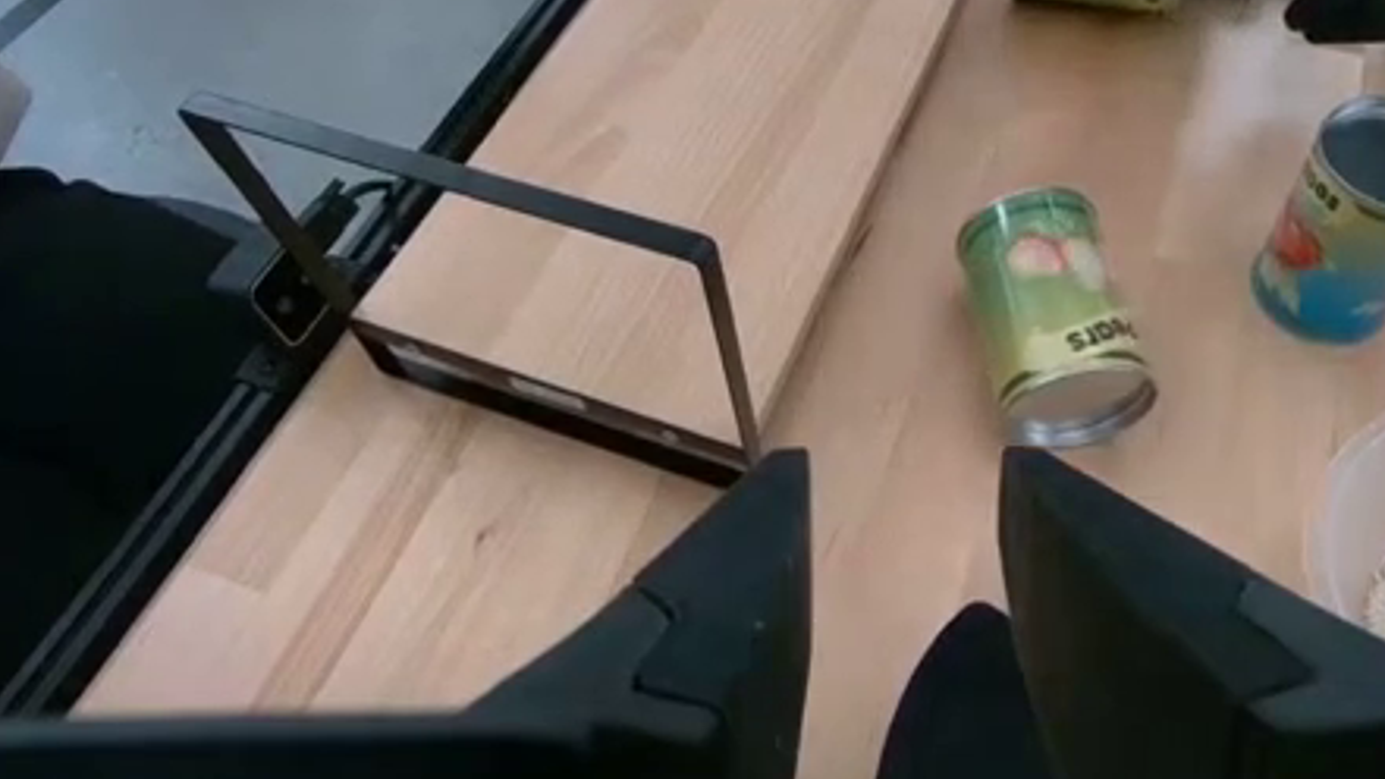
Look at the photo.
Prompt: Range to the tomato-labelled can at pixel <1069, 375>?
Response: Around 16.2 in.

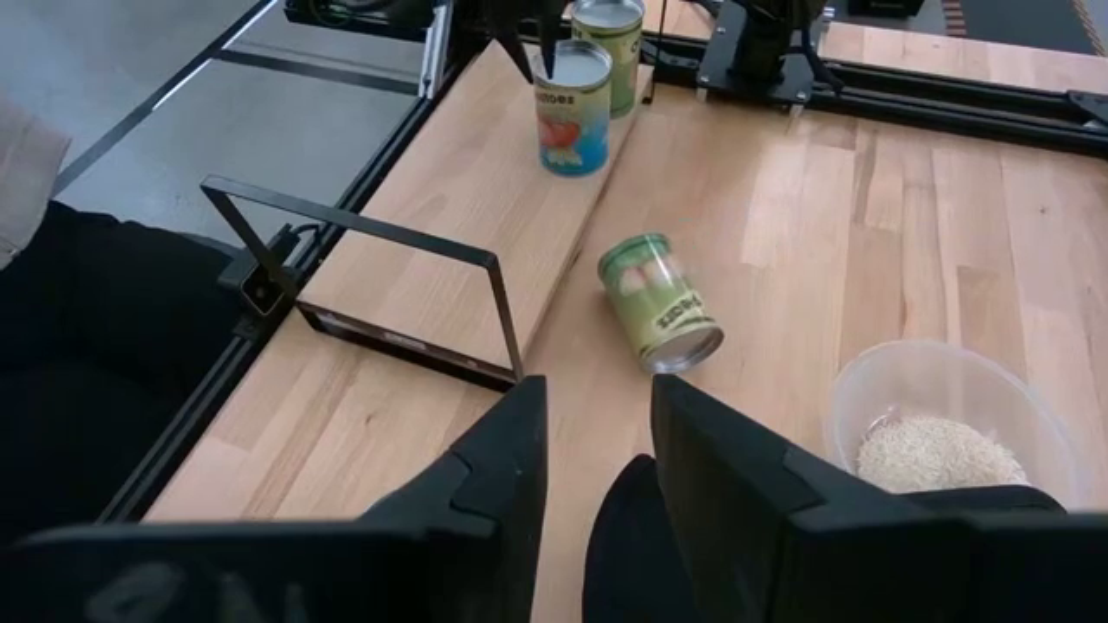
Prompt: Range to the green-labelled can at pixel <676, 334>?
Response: Around 16.3 in.

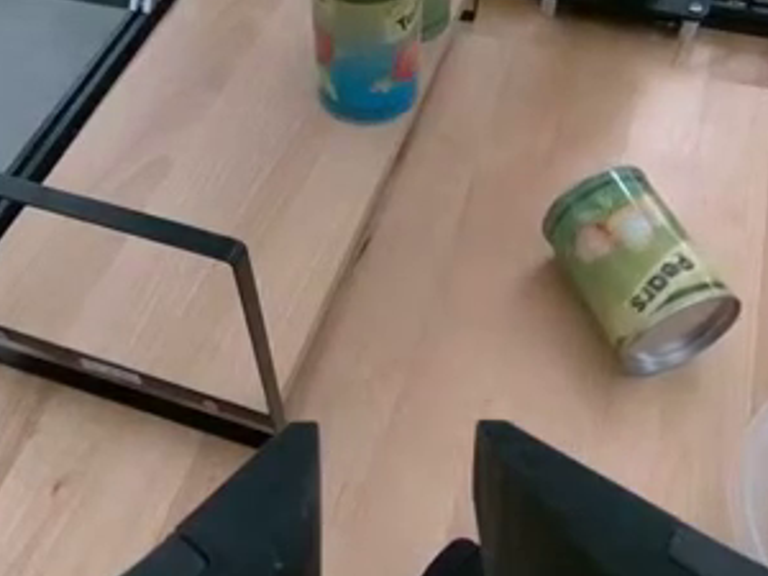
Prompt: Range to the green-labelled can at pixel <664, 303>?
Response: Around 16.5 in.

